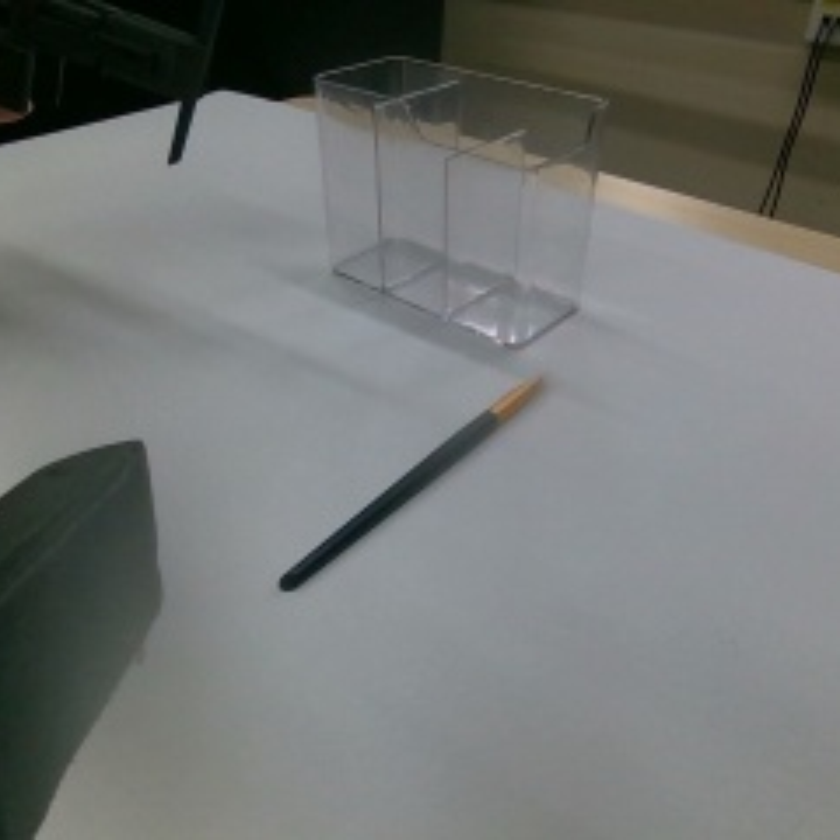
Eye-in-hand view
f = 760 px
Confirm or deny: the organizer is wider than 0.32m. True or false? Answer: false
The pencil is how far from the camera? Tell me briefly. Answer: Depth: 0.295m.
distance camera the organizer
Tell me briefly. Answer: That's 0.335m.
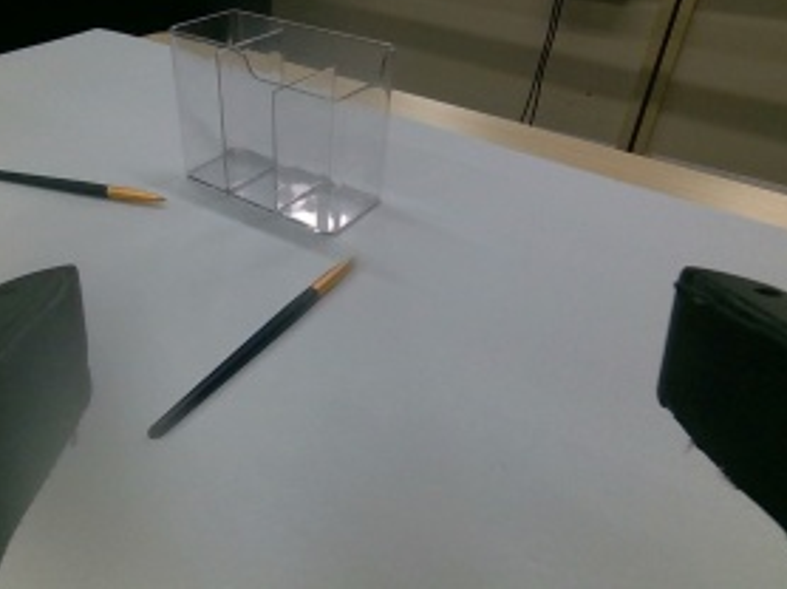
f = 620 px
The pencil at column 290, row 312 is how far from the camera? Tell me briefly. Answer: Depth: 0.299m.
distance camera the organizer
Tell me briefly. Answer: That's 0.362m.
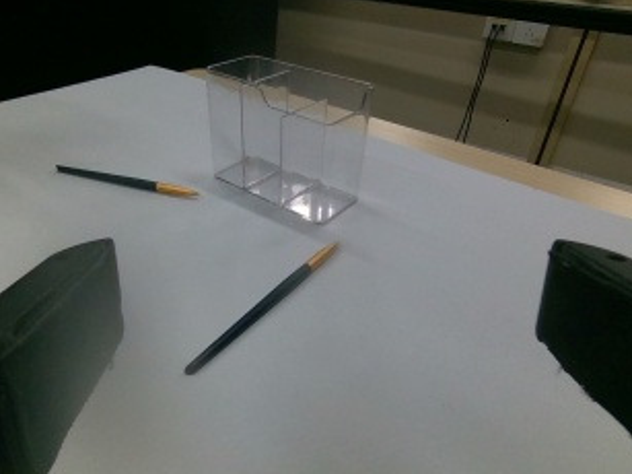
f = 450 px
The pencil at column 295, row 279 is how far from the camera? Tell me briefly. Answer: Depth: 0.295m.
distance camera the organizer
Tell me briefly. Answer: That's 0.345m.
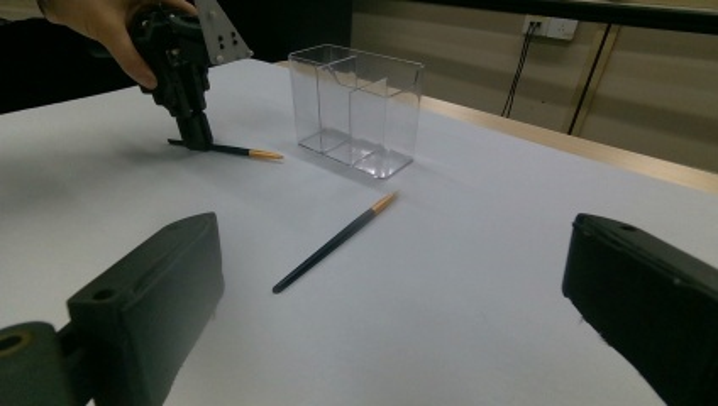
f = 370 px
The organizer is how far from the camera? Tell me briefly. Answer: Depth: 0.362m.
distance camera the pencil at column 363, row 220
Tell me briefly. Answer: That's 0.303m.
